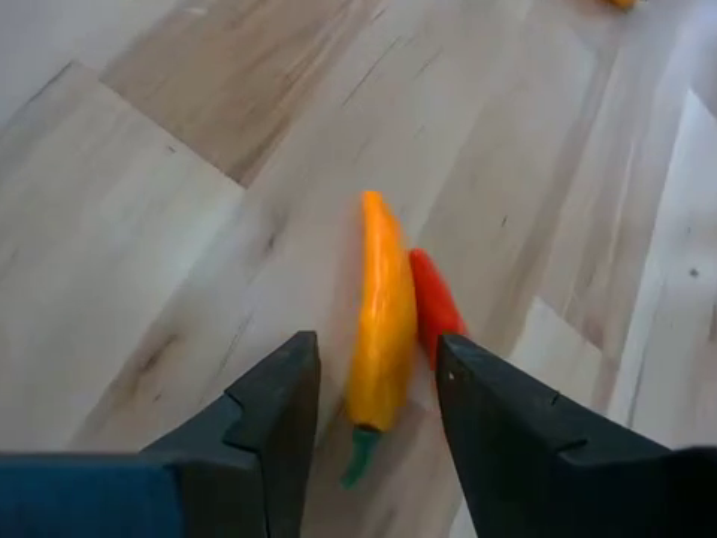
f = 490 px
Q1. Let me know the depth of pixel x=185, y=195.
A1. 0.101 meters

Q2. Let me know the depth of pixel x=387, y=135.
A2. 0.132 meters

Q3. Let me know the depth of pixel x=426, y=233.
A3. 0.132 meters

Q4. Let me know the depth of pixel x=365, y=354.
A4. 0.107 meters

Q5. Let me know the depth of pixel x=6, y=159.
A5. 0.086 meters

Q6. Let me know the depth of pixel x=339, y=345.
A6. 0.113 meters

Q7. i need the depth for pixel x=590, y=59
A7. 0.187 meters

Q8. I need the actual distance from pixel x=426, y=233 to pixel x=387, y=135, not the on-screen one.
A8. 0.029 meters

